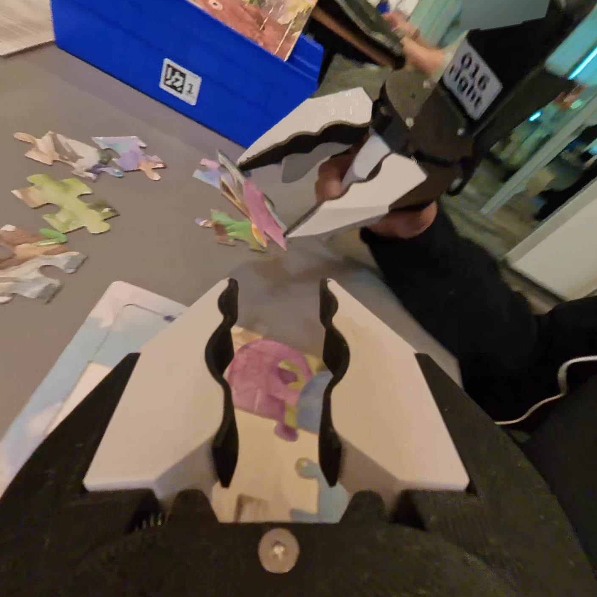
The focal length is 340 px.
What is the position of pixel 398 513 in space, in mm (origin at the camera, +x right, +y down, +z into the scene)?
(19, 42, 64)

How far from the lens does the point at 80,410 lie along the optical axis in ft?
0.240

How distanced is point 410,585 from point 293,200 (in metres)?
0.390

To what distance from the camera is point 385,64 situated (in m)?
1.378

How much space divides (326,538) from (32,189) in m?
0.284

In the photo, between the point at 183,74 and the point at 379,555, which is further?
the point at 183,74

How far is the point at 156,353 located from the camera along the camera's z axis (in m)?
0.091

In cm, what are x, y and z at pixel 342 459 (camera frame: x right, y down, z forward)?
(0.9, 3.4, 7.0)

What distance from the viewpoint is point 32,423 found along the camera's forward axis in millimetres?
144

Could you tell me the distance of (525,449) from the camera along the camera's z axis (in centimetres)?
27.5

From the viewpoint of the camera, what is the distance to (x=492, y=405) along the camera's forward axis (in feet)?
1.224

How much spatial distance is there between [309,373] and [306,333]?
0.119 ft

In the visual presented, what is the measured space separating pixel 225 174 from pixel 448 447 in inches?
5.82

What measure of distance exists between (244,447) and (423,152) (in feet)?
0.685

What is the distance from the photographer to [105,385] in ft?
0.262

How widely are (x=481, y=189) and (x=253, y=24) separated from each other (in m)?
4.242

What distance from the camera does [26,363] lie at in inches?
6.26

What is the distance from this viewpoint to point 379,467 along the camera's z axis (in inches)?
2.55

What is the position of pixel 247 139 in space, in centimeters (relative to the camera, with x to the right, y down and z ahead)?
(-6.3, -19.0, 42.1)
